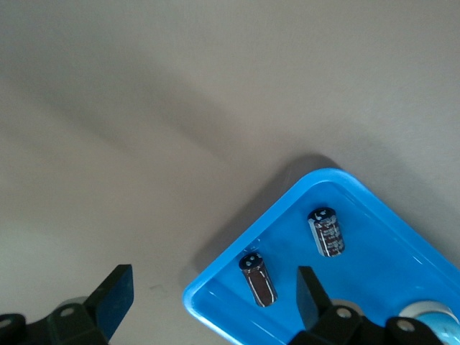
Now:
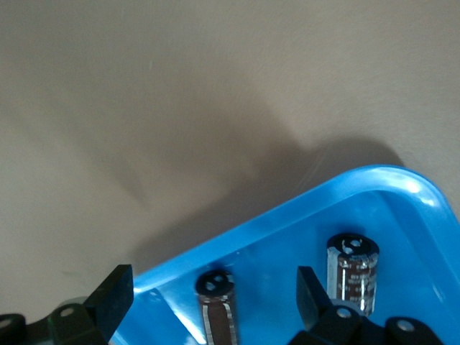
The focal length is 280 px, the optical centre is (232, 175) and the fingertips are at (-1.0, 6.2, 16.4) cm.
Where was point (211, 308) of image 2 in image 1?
[252, 277]
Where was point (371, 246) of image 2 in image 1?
[331, 212]
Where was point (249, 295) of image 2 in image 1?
[274, 263]
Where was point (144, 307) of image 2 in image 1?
[209, 293]
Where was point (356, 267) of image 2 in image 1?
[324, 226]
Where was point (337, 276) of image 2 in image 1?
[317, 234]
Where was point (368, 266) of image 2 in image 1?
[331, 223]
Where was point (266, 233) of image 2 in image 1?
[270, 222]
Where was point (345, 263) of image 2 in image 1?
[319, 225]
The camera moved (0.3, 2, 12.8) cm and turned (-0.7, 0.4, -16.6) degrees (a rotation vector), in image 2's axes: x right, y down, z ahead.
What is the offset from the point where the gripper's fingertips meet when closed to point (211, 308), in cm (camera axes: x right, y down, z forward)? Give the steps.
Same point in image 1: (252, 277)
Lens distortion: small
With the camera's turn undone = (252, 277) rotated by (0.7, -0.4, 16.6) degrees = (221, 274)
Disparity in y = 274 − 308 = -34 px
Pixels from centre = 274 − 175 = 99 px
Depth = (focal length × move down − pixels from centre × move ahead) / disparity = (280 × 2 − 99 × 12.8) / (-34) = (560 − 1267.2) / (-34) = -707.2 / (-34) = 20.8 cm
Right of the camera = (x − centre x) × depth / focal length = (211 − 232) × 20.8 / 280 = -1.6 cm
Down from the camera = (y − centre y) × depth / focal length = (308 − 175) × 20.8 / 280 = 9.9 cm
Offset = (right, down, depth) − fingertips = (-1.6, 9.9, 20.8) − (-1.0, 6.2, 16.4) = (-0.6, 3.7, 4.4) cm
Between the fingers? no
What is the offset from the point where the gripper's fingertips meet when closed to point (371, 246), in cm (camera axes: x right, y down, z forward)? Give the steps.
Same point in image 1: (331, 212)
Lens distortion: small
With the camera's turn undone = (331, 212) rotated by (0.7, -0.4, 16.6) degrees = (315, 235)
Disparity in x = 315 − 371 = -56 px
Pixels from centre = 315 − 232 = 83 px
Depth = (focal length × move right − pixels from centre × move ahead) / disparity = (280 × 0.3 − 83 × 12.8) / (-56) = (84 − 1062.4) / (-56) = -978.4 / (-56) = 17.5 cm
Right of the camera = (x − centre x) × depth / focal length = (371 − 232) × 17.5 / 280 = 8.7 cm
Down from the camera = (y − centre y) × depth / focal length = (246 − 175) × 17.5 / 280 = 4.4 cm
Offset = (right, down, depth) − fingertips = (8.7, 4.4, 17.5) − (-1.0, 6.2, 16.4) = (9.7, -1.8, 1.1) cm
Between the fingers? no
